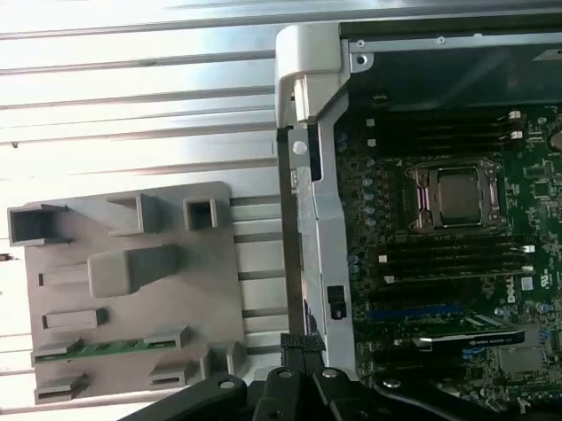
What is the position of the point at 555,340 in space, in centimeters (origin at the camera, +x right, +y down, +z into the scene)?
(28.3, 13.4, 35.8)

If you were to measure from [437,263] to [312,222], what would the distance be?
197mm

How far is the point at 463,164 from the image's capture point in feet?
1.185

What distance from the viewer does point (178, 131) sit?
378 millimetres

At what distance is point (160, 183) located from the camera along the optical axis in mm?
374

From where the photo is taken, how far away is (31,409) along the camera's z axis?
1.177 ft

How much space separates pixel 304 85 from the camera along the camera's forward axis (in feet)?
0.705

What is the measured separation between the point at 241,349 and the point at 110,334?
13.6 cm

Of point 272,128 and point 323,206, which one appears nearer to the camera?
point 323,206

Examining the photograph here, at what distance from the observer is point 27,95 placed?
14.80 inches

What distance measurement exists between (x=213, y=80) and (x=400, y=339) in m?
0.317

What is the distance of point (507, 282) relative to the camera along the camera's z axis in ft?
1.179

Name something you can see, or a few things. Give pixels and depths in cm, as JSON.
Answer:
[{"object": "grey fixture plate", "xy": [130, 292], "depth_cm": 22.6}, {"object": "CPU socket", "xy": [455, 196], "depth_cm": 35.6}]

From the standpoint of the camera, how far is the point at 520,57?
10.16 inches

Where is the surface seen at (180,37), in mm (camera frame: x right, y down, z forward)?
(-109, -189, 383)

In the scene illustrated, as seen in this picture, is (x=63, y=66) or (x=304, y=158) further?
(x=63, y=66)

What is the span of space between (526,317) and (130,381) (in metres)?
0.412

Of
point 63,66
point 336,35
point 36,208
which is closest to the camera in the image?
point 336,35
